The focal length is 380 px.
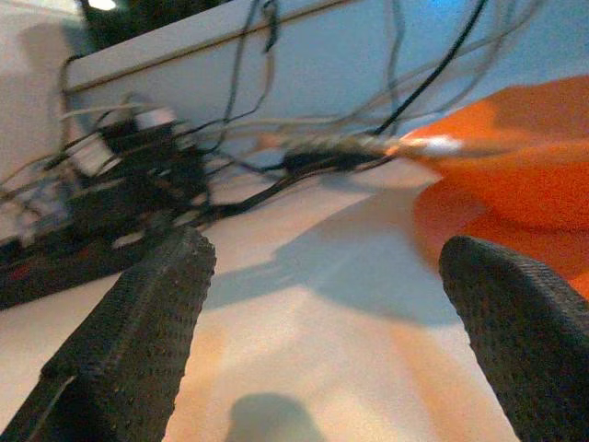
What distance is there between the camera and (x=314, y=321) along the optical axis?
0.551 feet

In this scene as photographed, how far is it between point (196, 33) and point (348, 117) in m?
0.236

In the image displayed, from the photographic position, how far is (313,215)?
0.302m

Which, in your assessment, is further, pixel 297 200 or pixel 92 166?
pixel 92 166

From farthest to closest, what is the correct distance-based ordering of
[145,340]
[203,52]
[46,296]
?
[203,52], [46,296], [145,340]

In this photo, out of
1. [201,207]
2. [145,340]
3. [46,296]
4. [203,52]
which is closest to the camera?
[145,340]

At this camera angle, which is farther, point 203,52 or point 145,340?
point 203,52

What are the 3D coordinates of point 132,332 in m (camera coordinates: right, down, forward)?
(-0.028, 0.018, 0.062)

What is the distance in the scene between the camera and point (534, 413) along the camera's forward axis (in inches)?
2.63

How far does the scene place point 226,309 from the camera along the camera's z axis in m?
0.194

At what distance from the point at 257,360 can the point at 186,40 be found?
494mm

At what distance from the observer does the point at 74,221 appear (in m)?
0.331

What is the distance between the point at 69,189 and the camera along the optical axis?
55.3cm

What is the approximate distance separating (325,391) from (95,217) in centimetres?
28.6

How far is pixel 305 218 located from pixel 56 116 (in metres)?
0.509

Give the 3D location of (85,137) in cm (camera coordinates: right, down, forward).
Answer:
(-28.2, -11.1, 49.0)

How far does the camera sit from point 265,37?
1.641 ft

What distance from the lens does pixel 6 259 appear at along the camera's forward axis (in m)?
0.321

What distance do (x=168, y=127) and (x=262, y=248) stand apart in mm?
327

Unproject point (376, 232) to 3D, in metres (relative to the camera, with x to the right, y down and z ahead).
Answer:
(0.049, 0.007, 0.236)

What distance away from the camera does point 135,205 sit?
0.353 metres

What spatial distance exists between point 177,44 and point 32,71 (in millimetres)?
235
